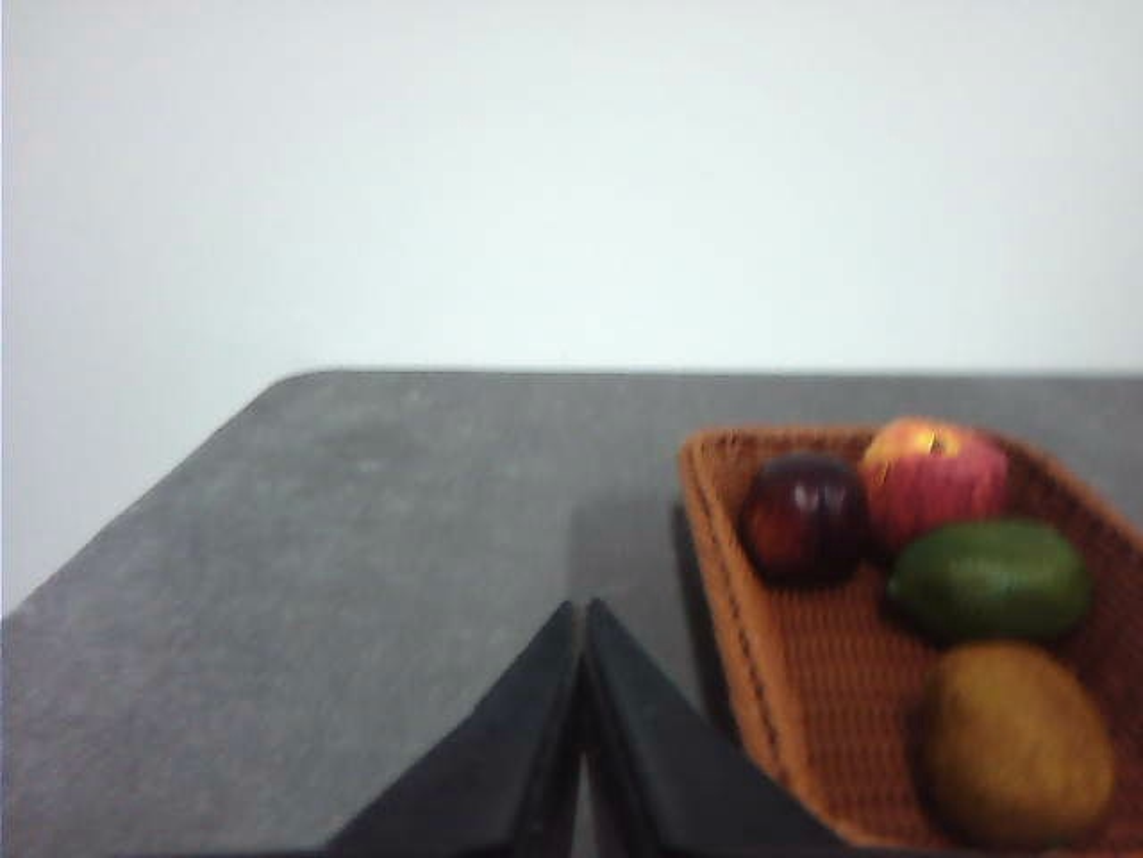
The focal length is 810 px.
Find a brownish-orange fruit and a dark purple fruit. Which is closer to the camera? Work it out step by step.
Brownish-orange fruit: at (1017, 744), depth: about 25.4 cm
Dark purple fruit: at (802, 515), depth: about 38.2 cm
Compare the depths: 25.4 < 38.2
Closer to the camera: brownish-orange fruit
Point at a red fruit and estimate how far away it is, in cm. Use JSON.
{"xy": [933, 476], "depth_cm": 38.6}
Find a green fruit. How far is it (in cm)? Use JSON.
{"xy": [992, 576], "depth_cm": 33.9}
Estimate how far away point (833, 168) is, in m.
0.69
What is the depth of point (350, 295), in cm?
72.6
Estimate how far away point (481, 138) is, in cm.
67.4
